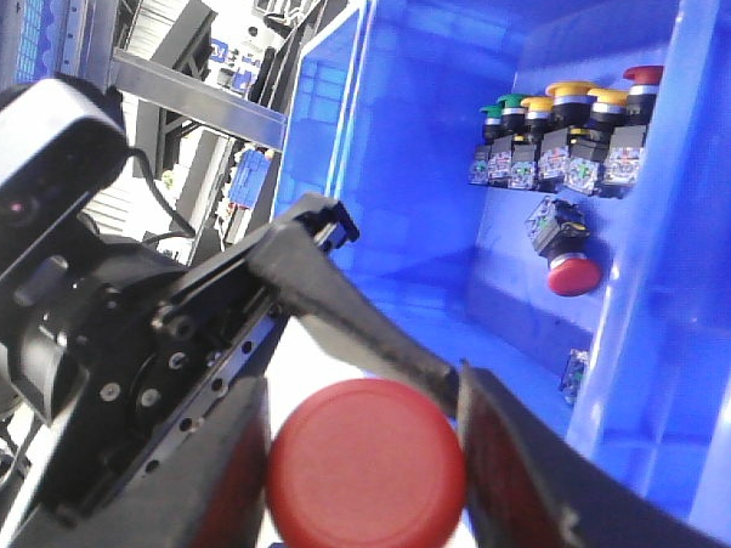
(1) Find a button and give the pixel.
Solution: (368, 473)
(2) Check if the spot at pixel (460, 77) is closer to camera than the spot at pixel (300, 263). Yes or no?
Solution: no
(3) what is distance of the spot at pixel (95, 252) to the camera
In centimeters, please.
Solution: ~20.2cm
